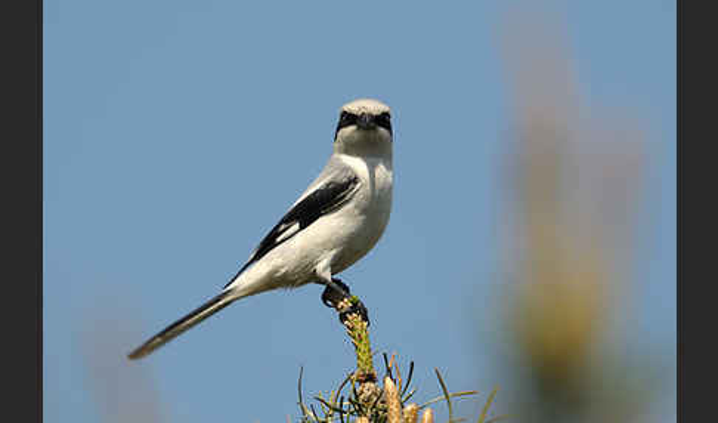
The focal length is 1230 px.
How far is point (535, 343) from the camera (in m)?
0.415
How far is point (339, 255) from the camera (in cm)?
76.8
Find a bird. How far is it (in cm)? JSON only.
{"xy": [316, 222], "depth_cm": 77.3}
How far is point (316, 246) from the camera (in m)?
0.765
